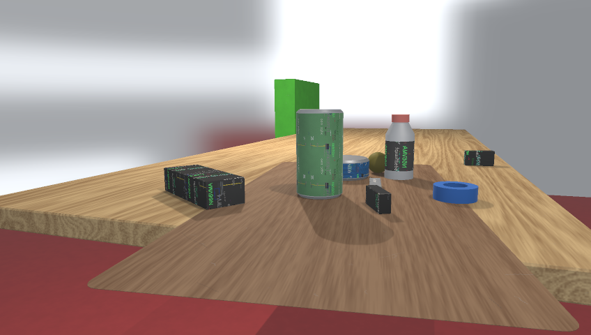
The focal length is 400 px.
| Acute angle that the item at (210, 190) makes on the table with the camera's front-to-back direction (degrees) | 37 |
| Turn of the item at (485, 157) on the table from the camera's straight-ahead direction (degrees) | 81 |
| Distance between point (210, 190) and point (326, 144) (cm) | 16.2 |
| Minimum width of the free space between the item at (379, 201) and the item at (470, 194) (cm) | 8.5 |
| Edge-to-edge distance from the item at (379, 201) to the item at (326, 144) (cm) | 4.7 |
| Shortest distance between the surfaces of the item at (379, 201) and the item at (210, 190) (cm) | 15.8 |
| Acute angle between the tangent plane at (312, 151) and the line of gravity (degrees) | 0 |
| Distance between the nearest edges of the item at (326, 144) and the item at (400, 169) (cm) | 14.3 |
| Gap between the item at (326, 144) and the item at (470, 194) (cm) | 12.4 |
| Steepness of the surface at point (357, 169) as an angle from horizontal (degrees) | 90 |
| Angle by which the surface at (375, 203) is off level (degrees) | 90 |
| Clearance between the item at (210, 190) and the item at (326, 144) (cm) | 8.0 |
